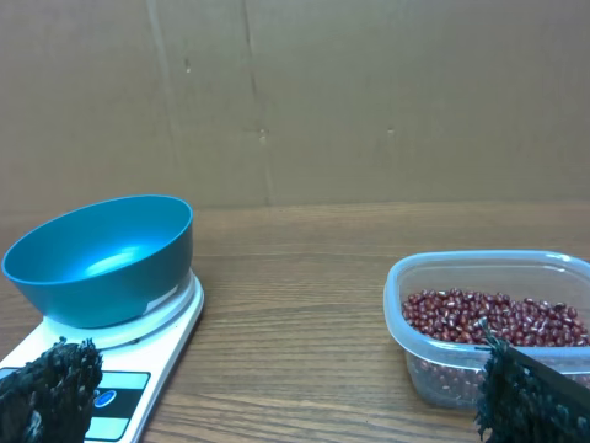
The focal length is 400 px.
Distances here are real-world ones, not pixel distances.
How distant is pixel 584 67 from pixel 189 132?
0.547 m

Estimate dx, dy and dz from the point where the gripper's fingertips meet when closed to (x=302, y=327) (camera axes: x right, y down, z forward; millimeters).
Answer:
(8, 66, 284)

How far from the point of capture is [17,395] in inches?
2.68

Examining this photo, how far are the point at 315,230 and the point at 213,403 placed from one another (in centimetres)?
29.2

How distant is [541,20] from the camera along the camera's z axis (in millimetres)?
485

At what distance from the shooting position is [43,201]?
2.383 ft

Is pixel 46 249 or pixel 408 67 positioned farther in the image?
pixel 408 67

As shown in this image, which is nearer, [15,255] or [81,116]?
[15,255]

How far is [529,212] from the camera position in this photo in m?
0.541

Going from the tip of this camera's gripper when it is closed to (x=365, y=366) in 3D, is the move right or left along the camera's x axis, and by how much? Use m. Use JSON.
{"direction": "right", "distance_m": 0.058}

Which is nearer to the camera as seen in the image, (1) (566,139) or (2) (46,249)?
(2) (46,249)

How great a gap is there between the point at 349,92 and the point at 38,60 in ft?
1.586

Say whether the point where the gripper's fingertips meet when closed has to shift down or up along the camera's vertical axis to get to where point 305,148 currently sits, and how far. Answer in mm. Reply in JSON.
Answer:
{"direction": "up", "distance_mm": 145}

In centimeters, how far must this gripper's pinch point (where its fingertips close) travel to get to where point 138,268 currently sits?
25.8

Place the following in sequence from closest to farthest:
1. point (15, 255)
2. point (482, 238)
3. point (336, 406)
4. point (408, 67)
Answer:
point (336, 406) < point (15, 255) < point (482, 238) < point (408, 67)

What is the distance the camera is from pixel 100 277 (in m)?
0.305

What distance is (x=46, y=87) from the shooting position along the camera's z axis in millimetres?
632

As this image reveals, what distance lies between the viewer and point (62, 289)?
0.995ft

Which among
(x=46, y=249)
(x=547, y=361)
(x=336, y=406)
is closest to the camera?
(x=547, y=361)

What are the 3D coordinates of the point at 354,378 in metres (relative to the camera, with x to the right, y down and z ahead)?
(0.048, 0.125, 0.318)

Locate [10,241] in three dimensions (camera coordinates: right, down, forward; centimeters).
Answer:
(-45.4, 3.2, 63.2)

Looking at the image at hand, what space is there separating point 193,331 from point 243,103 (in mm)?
347

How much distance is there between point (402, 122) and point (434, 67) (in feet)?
0.267

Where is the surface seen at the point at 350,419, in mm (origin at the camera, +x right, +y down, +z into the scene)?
(40, 141, 285)

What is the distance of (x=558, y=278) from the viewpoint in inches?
12.35

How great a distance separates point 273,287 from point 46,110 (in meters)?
0.504

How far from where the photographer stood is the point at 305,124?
58.8 centimetres
